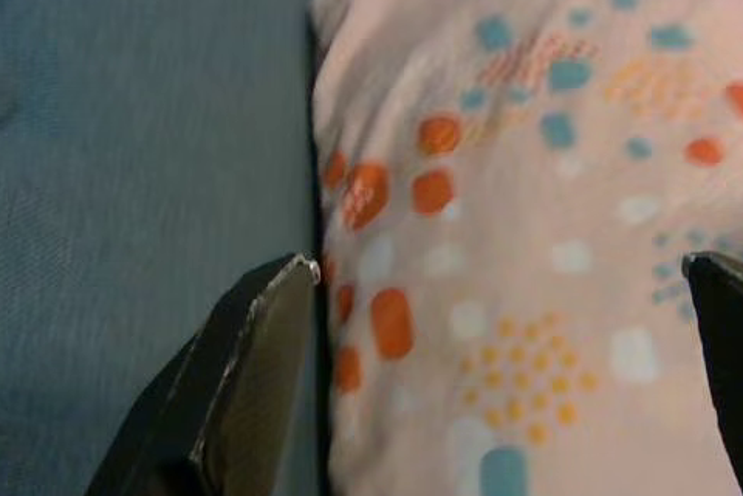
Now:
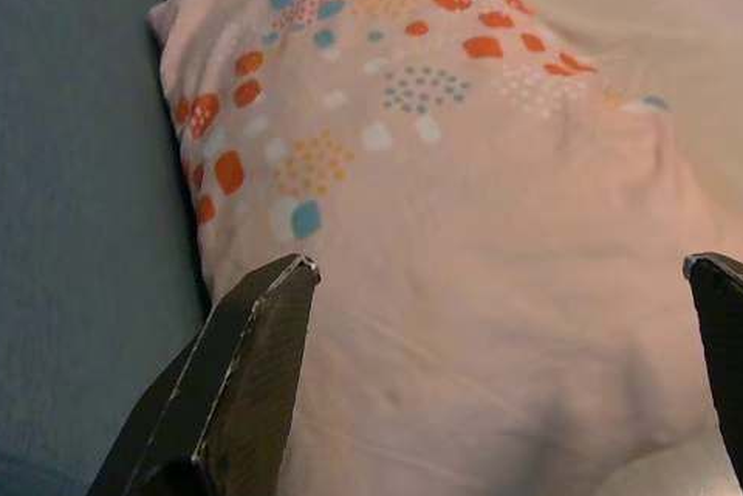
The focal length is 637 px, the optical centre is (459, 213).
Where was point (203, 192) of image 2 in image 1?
[349, 337]
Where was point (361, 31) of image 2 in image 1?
[616, 135]
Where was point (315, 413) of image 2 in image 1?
out of view
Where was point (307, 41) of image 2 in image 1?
[530, 127]
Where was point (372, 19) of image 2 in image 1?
[633, 114]
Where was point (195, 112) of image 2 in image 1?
[353, 186]
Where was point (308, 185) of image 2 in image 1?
[515, 413]
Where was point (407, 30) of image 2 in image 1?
[689, 151]
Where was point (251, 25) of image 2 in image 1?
[447, 66]
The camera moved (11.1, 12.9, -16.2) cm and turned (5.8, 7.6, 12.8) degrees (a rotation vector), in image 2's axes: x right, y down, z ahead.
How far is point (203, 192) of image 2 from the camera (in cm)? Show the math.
Same point in image 1: (349, 337)
Lens distortion: small
Corrected for the turn = (349, 337) rotated by (-5.8, -7.6, -12.8) degrees = (296, 442)
Parallax in y = 442 − 192 = 250 px
Pixels from centre = 442 − 213 = 229 px
Depth = (focal length × move down − pixels from centre × move ahead) / parallax = (637 × 12.9 − 229 × (-16.2)) / 250 = (8217.3 − (-3709.8)) / 250 = 11927.1 / 250 = 47.7 cm
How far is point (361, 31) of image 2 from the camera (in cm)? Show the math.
Same point in image 1: (616, 135)
Lens distortion: small
Corrected for the turn = (616, 135) rotated by (-5.8, -7.6, -12.8) degrees = (515, 178)
Parallax in x = 515 − 361 = 154 px
Pixels from centre = 515 − 459 = 56 px
Depth = (focal length × move right − pixels from centre × move ahead) / parallax = (637 × 11.1 − 56 × (-16.2)) / 154 = (7070.7 − (-907.2)) / 154 = 7977.9 / 154 = 51.8 cm
